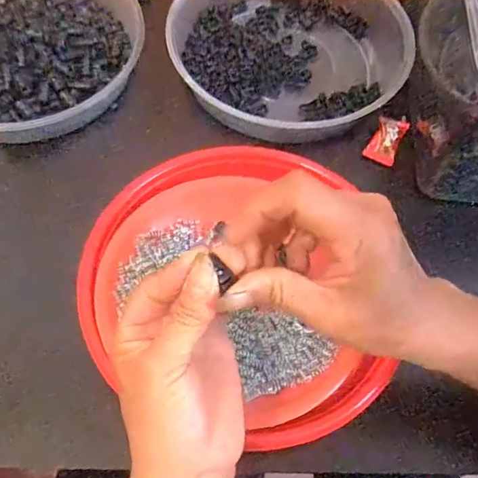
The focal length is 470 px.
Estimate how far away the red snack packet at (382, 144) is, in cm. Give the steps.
Edge pixels: (403, 119), (383, 166)
True size ≈ 4.7 cm
Size in the image = √((403 − 383)² + (166 − 119)²) = 51 px
Depth = focal length × true size / size in the image = 470 × 4.7 / 51 = 43.3 cm
